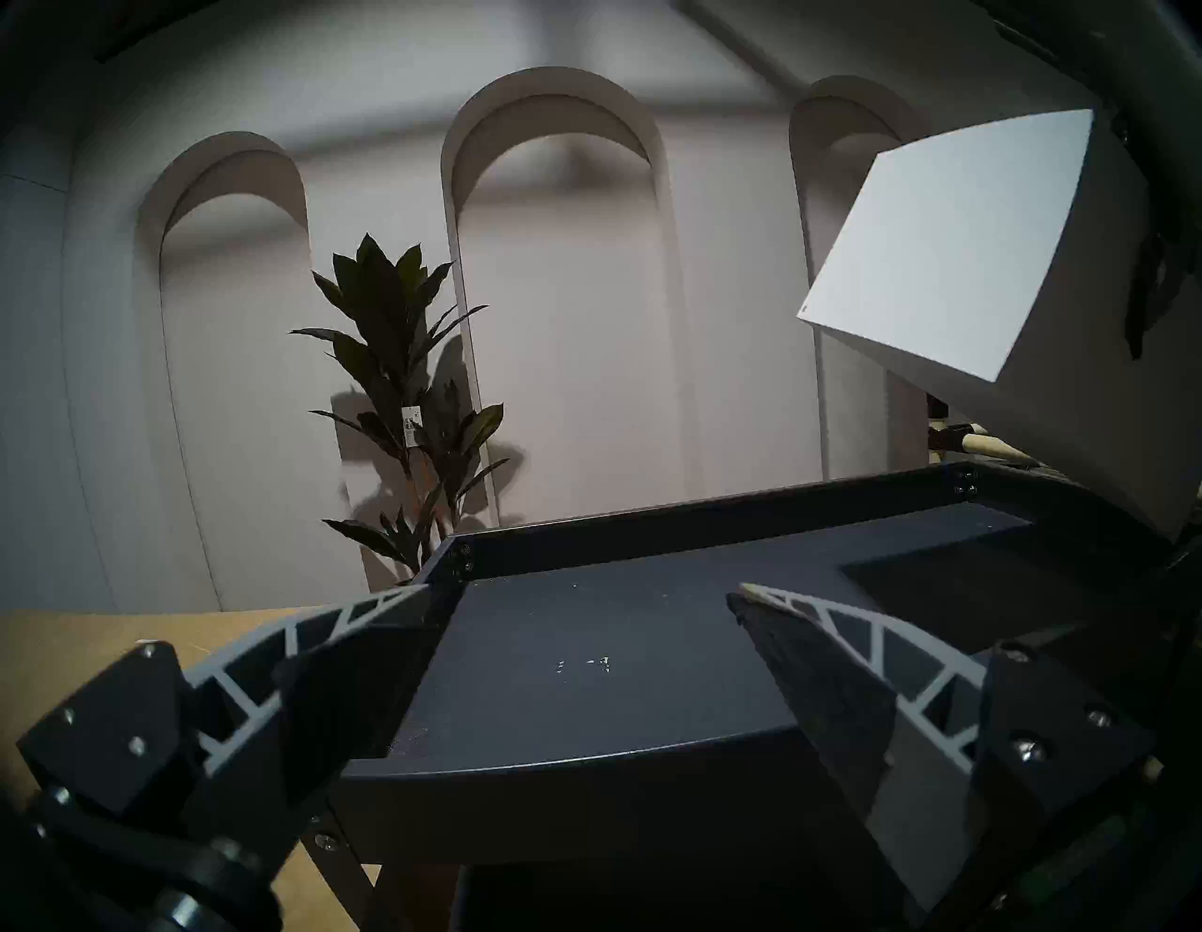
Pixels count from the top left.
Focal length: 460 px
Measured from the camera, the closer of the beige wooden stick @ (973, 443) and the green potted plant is the beige wooden stick.
